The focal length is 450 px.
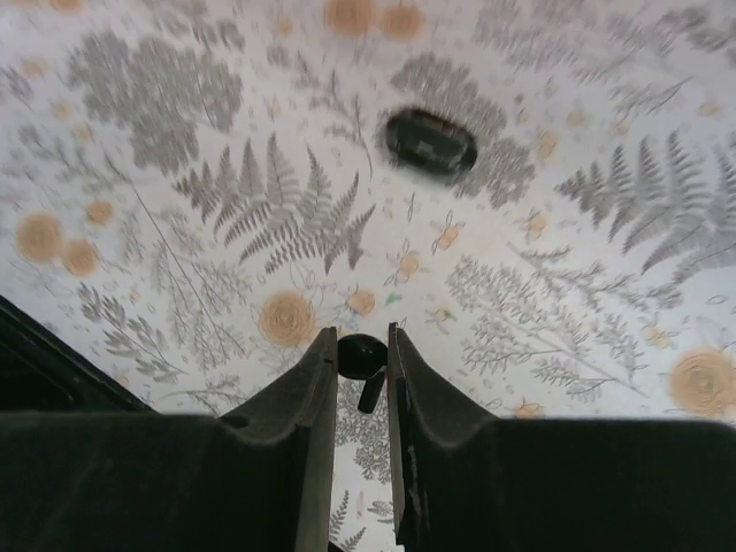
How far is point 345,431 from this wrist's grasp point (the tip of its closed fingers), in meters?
0.196

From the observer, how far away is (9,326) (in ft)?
1.164

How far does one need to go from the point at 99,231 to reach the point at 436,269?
0.265 m

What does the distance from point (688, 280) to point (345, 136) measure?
0.260 m

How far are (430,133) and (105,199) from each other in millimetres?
258

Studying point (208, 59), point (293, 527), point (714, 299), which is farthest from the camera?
point (208, 59)

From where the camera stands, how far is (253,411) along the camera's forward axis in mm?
81

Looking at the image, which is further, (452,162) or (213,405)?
(213,405)

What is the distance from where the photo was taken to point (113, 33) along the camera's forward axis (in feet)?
1.196

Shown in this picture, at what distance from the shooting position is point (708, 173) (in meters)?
0.307

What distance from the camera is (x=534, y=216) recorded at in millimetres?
318

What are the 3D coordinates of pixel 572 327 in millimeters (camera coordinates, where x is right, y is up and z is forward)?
(141, -32, 311)

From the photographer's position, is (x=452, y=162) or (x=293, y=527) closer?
(x=293, y=527)

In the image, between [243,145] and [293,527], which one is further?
[243,145]

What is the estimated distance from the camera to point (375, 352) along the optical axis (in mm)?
148

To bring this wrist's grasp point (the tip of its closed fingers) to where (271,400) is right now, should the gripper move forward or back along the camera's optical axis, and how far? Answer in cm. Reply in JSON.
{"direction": "back", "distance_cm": 6.3}

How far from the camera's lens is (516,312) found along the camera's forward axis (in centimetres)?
31.5

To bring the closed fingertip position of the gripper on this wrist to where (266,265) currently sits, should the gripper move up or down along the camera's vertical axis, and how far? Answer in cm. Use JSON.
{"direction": "up", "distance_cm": 3.1}

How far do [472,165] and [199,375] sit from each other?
250 mm

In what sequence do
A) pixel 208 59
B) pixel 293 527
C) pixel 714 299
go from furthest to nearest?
pixel 208 59, pixel 714 299, pixel 293 527

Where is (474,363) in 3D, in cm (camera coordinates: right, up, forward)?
(7.4, -5.8, 31.6)

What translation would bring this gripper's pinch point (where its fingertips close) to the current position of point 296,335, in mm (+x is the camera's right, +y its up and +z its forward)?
(-52, -21, 182)

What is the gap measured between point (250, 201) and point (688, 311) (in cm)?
31.9

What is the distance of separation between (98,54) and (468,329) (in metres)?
0.367

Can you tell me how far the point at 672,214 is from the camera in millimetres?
308

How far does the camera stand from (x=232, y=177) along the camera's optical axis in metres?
0.345

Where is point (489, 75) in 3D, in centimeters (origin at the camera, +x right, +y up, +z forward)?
(8.8, 15.0, 32.8)
